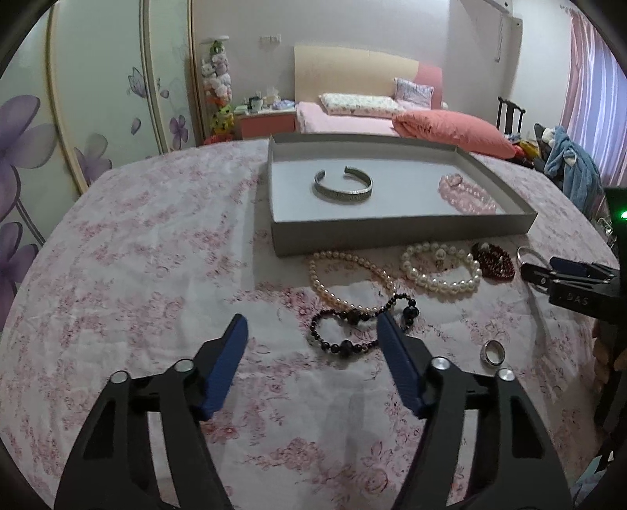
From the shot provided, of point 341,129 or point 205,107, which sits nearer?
point 341,129

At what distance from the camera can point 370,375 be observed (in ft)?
0.417

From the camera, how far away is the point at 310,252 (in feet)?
0.633

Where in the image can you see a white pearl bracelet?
[441,268]

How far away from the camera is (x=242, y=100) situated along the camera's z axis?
5.883ft

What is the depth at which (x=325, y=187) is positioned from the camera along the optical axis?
0.249 m

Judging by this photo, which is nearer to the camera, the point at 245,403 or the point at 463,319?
the point at 245,403

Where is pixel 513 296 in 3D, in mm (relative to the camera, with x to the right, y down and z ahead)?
(185, 38, 163)

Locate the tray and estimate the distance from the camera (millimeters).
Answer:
(392, 235), 192 millimeters

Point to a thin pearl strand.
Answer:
[349,274]

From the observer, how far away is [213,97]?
5.174ft

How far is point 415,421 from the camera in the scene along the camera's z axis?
0.344 feet

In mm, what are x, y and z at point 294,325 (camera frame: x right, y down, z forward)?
(-11, 46, 151)

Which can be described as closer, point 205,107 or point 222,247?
point 222,247

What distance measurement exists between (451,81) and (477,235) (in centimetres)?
273.3

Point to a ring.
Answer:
[493, 352]

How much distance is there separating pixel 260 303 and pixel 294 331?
0.103 ft

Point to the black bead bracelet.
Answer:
[352,330]

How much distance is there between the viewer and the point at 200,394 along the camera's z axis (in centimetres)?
6.2

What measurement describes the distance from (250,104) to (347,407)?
2142mm

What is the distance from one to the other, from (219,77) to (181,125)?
0.514 metres

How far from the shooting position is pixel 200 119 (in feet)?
5.784
